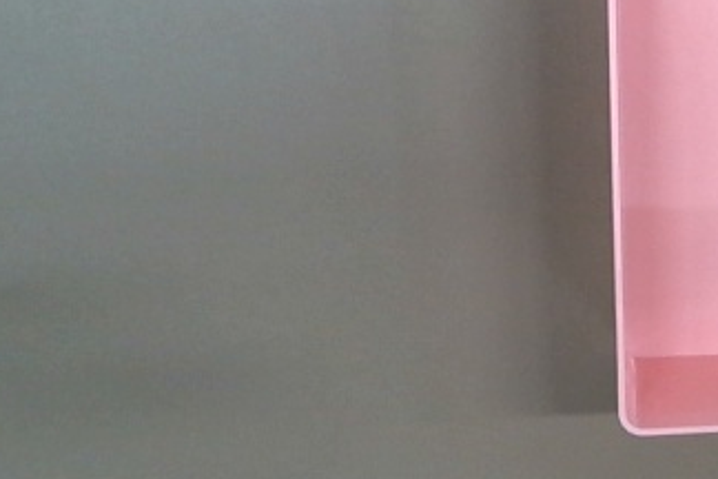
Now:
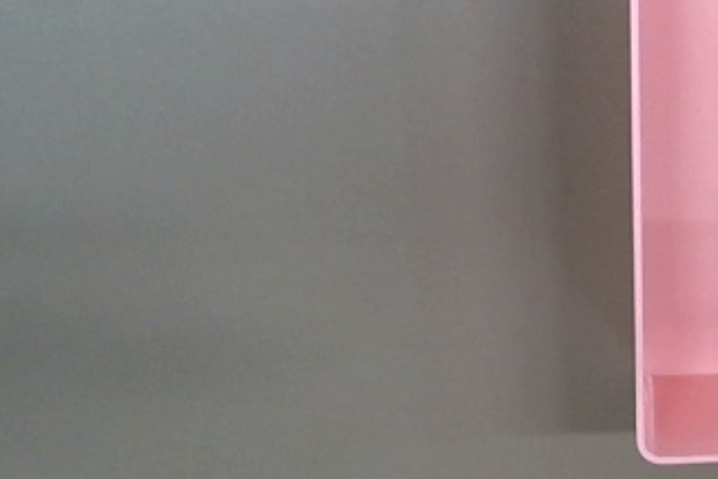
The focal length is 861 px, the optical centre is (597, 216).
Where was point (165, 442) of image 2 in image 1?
[163, 426]
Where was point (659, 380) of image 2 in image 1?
[641, 361]
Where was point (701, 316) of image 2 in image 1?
[680, 299]
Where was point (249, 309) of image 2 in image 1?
[246, 296]
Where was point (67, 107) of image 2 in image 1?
[72, 101]
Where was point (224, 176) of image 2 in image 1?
[223, 167]
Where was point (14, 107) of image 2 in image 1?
[21, 102]
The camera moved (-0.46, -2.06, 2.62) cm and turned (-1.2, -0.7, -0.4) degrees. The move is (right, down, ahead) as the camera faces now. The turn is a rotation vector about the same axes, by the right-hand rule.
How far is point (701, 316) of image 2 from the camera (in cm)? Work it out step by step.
Match in image 1: (680, 299)
Lens distortion: small
Without the rotation = (680, 299) rotated by (1.2, 0.7, 0.4) degrees = (690, 282)
Disparity in y = 282 − 316 = -34 px
Pixels from centre = 282 − 216 = 66 px
Depth = (focal length × move down − pixels from centre × move ahead) / disparity = (861 × (-2.06) − 66 × 2.62) / (-34) = (-1773.66 − 172.92) / (-34) = -1946.58 / (-34) = 57.3 cm
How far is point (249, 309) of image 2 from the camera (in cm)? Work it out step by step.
Match in image 1: (246, 296)
Lens distortion: small
Without the rotation = (246, 296) rotated by (1.2, 0.7, 0.4) degrees = (258, 275)
Disparity in y = 275 − 309 = -34 px
Pixels from centre = 275 − 216 = 59 px
Depth = (focal length × move down − pixels from centre × move ahead) / disparity = (861 × (-2.06) − 59 × 2.62) / (-34) = (-1773.66 − 154.58) / (-34) = -1928.24 / (-34) = 56.7 cm
